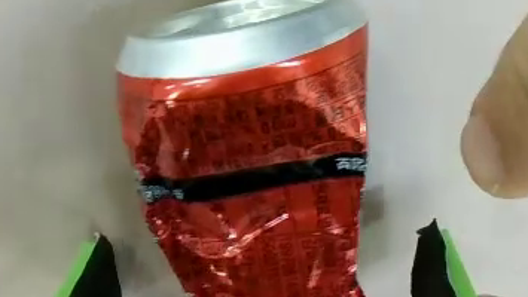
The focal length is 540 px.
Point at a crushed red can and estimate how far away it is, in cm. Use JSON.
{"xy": [253, 141], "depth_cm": 10.0}
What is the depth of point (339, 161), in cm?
10.4
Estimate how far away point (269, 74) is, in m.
0.097
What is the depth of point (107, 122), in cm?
13.4
